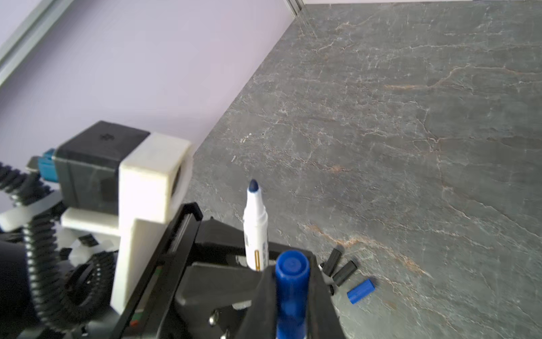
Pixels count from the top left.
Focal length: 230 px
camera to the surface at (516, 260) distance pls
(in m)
~0.220 m

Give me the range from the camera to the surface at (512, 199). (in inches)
~9.3 in

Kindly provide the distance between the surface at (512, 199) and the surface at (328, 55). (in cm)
~40.9 cm

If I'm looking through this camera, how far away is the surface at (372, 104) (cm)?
~38.5 cm

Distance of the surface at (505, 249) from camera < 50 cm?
yes

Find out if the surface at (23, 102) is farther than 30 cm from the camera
yes

